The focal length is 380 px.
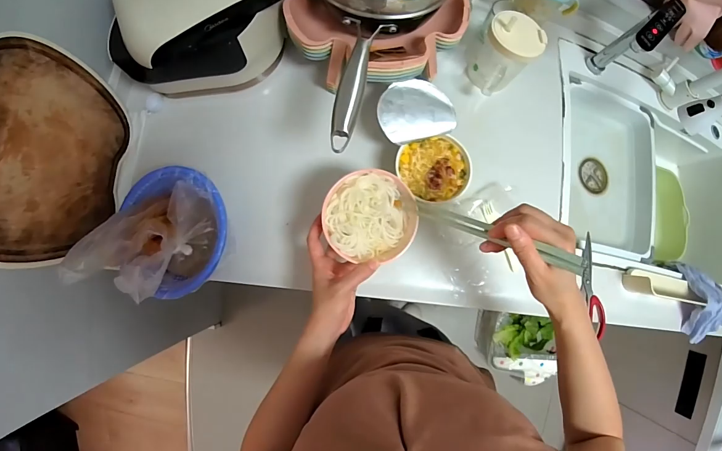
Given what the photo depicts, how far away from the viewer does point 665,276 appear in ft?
1.862

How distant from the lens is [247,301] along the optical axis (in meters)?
1.338

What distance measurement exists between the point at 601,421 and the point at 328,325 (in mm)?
345

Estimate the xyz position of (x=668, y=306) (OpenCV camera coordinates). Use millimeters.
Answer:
(606, 128, 555)

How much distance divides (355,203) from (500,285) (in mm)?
285

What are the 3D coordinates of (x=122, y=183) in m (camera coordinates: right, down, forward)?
(-0.389, -0.086, 0.535)

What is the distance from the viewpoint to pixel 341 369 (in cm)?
44.4

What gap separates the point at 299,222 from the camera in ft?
1.812

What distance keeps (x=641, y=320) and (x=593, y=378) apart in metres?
0.368

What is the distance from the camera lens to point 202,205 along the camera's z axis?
50.3 centimetres

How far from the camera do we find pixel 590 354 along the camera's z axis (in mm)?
332

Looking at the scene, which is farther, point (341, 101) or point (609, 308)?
point (609, 308)

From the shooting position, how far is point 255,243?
541mm

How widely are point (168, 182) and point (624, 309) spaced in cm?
78.2

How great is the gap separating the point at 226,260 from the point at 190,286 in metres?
0.064

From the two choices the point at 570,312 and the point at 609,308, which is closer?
the point at 570,312

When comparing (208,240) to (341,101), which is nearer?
(341,101)

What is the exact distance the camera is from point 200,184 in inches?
19.27

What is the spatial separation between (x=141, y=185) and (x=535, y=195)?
6.145ft

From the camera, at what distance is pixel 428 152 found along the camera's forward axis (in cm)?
52.3

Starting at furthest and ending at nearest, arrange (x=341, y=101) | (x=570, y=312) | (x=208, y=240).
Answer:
(x=208, y=240) > (x=341, y=101) > (x=570, y=312)

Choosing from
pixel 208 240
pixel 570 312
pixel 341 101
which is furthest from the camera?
pixel 208 240

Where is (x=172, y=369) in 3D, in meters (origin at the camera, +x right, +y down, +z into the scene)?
(-0.729, 0.514, 1.240)
